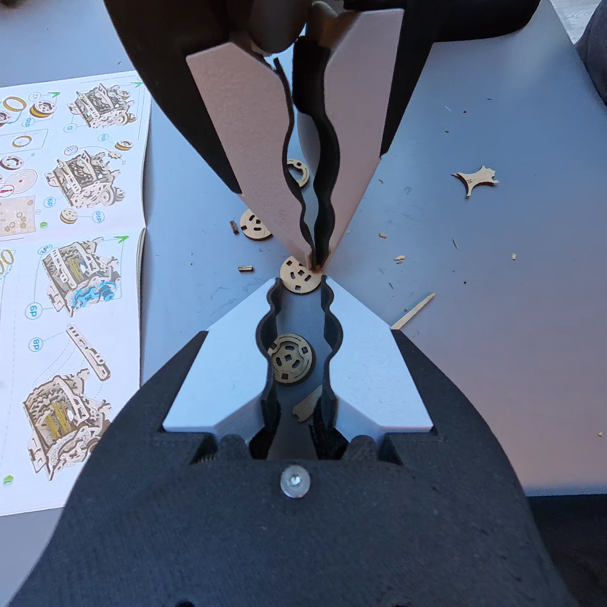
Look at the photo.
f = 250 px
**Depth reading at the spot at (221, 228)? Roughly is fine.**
17 cm

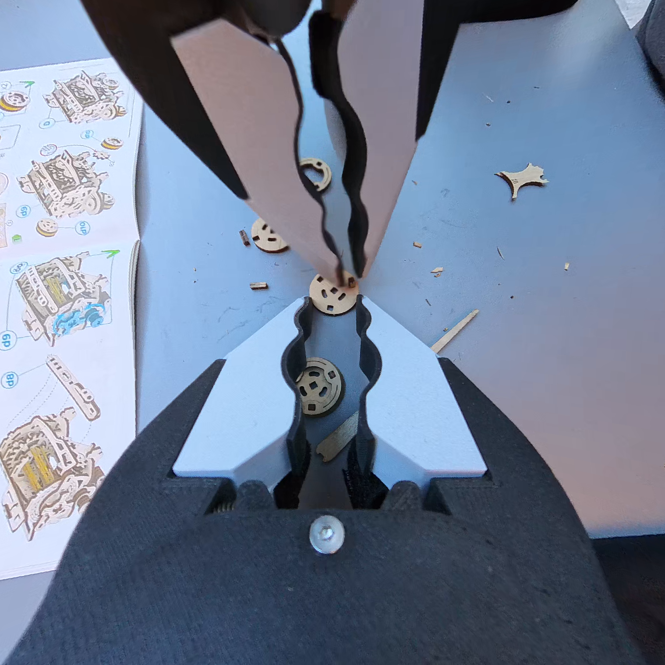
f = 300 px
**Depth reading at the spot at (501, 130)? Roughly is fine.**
18 cm

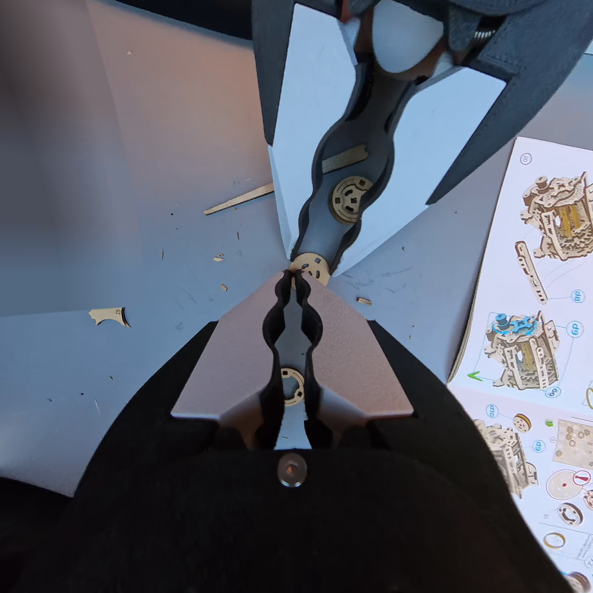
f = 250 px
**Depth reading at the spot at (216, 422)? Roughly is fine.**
6 cm

